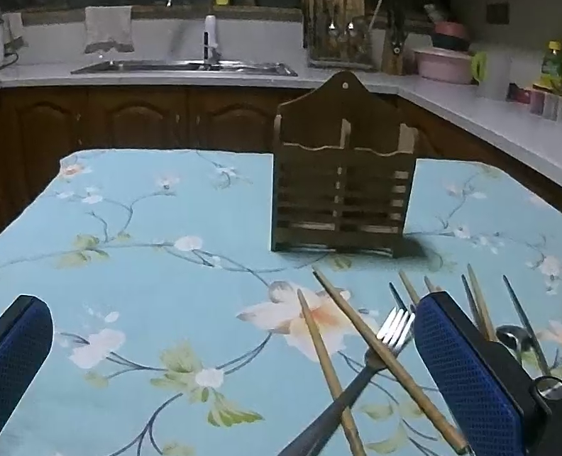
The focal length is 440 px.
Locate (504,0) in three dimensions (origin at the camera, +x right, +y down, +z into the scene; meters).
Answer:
(0.982, -0.910, 1.492)

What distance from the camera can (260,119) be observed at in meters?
1.443

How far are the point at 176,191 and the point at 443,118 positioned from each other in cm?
81.6

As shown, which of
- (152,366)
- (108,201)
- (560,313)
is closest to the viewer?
(152,366)

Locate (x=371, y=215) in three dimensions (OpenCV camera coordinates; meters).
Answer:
(0.095, -0.011, 0.456)

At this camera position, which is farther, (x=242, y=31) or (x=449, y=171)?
(x=242, y=31)

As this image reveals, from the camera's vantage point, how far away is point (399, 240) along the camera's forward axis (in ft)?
1.541

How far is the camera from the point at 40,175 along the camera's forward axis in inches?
57.01

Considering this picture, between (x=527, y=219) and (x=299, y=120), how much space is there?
375mm

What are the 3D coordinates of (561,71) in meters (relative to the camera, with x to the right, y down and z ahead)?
(0.949, -0.472, 1.164)

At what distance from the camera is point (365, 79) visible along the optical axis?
5.040ft

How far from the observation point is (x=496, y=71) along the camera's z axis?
1.296 metres

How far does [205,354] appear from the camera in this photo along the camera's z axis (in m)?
0.315

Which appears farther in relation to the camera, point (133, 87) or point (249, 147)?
point (249, 147)

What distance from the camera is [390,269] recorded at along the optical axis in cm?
44.5

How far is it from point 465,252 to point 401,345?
0.200 meters

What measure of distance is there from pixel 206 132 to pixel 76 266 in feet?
3.638

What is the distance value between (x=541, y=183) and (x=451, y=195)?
0.224 m

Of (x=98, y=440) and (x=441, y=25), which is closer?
(x=98, y=440)

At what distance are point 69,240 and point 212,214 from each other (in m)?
0.176

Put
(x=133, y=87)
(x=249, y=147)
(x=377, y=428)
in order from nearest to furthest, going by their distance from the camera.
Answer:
(x=377, y=428) → (x=133, y=87) → (x=249, y=147)

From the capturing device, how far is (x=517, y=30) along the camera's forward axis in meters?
1.445

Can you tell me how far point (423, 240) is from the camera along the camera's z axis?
51.0 cm
